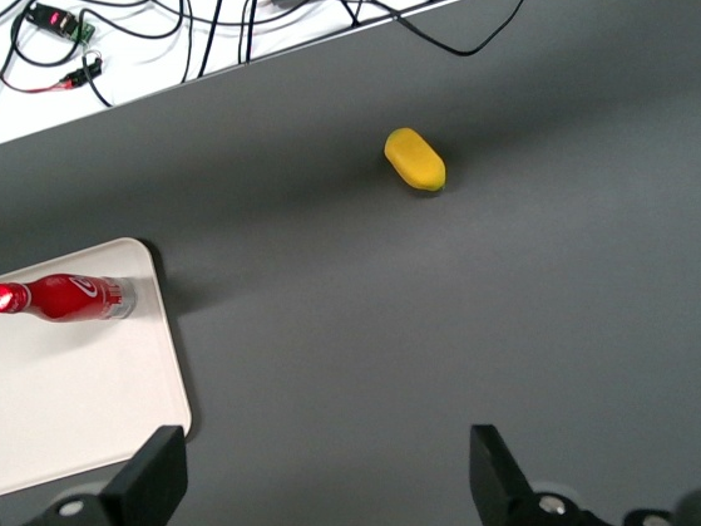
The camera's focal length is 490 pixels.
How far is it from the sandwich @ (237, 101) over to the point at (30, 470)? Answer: not found
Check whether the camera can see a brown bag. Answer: nope
